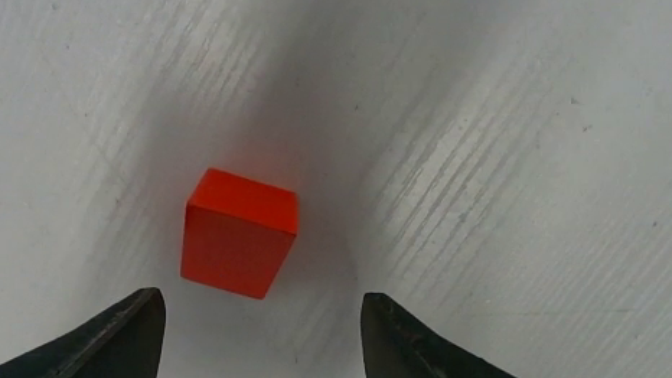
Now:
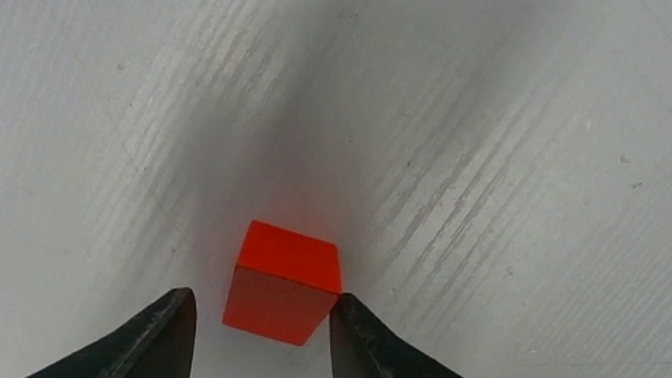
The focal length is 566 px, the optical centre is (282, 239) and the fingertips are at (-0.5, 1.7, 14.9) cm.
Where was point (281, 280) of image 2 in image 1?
[235, 226]
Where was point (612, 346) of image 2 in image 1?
[565, 294]
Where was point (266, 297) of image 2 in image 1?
[221, 243]
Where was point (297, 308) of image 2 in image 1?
[256, 254]
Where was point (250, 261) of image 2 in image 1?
[203, 203]
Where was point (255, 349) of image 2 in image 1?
[217, 307]
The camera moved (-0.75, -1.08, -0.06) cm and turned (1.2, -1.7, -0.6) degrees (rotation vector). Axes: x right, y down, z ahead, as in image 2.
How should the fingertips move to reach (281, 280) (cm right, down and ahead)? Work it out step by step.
Same point in image 1: (235, 226)
Lens distortion: small
Without the rotation = (235, 226) rotated by (-1.2, 1.7, 0.6) degrees = (252, 237)
Shift in y = 237 - 280 = -43 px
Pixels from centre = 237 - 239 = -2 px
Depth = (focal length * move down - pixels from centre * move ahead) / shift = (566 * (-1.08) - (-2) * (-0.06)) / (-43) = (-611.28 - 0.12) / (-43) = -611.4 / (-43) = 14.2 cm
Right of the camera = (x - centre x) * depth / focal length = (281 - 282) * 14.2 / 566 = 0.0 cm
Down from the camera = (y - centre y) * depth / focal length = (280 - 239) * 14.2 / 566 = 1.0 cm
From the fingertips = (right, down, depth) - fingertips = (0.0, 1.0, 14.2) - (-0.5, 1.7, 14.9) = (0.5, -0.7, -0.7) cm
Would closing now pinch that exact spot? yes
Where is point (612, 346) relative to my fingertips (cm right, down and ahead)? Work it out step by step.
Same point in image 1: (565, 294)
Lens distortion: small
Without the rotation = (565, 294) rotated by (-1.2, 1.7, 0.6) degrees = (586, 310)
Shift in y = 310 - 346 = -36 px
Pixels from centre = 310 - 239 = 71 px
Depth = (focal length * move down - pixels from centre * move ahead) / shift = (566 * (-1.08) - 71 * (-0.06)) / (-36) = (-611.28 - (-4.26)) / (-36) = -607.02 / (-36) = 16.9 cm
Right of the camera = (x - centre x) * depth / focal length = (612 - 282) * 16.9 / 566 = 9.9 cm
Down from the camera = (y - centre y) * depth / focal length = (346 - 239) * 16.9 / 566 = 3.2 cm
From the fingertips = (right, down, depth) - fingertips = (9.9, 3.2, 16.9) - (-0.5, 1.7, 14.9) = (10.4, 1.5, 2.0) cm
Would closing now pinch that exact spot? no
